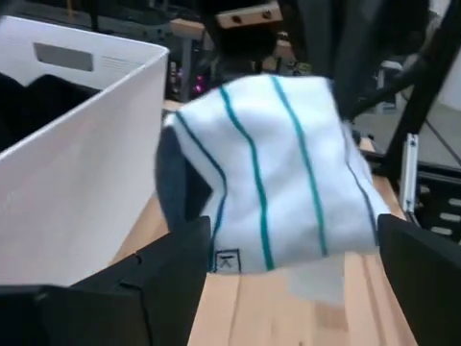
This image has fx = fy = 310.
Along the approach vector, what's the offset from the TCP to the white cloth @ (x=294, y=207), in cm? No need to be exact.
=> approx. 1 cm
